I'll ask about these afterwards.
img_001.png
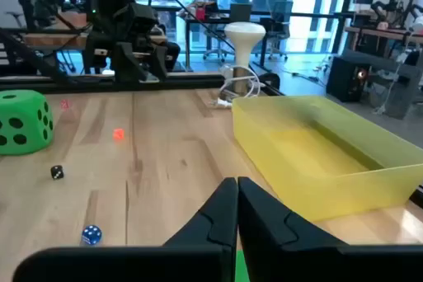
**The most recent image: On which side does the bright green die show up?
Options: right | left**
left

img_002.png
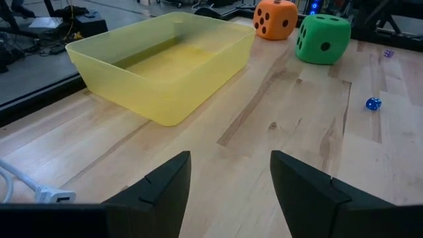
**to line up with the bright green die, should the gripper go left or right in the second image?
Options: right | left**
right

